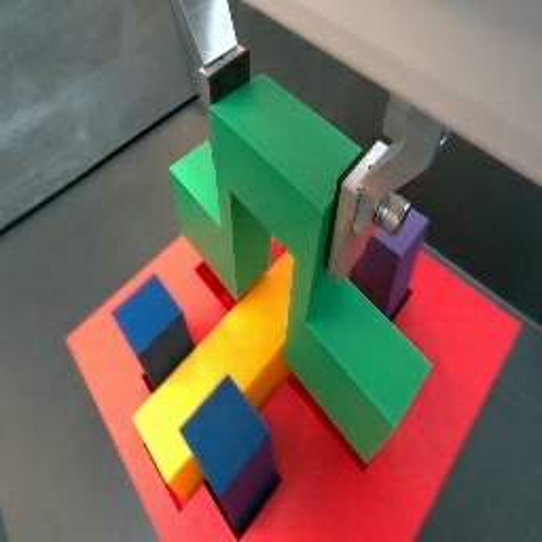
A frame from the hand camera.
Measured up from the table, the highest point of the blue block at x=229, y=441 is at 11 centimeters.
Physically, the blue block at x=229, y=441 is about 6 centimeters in length.
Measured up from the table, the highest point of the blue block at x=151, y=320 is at 11 centimeters.
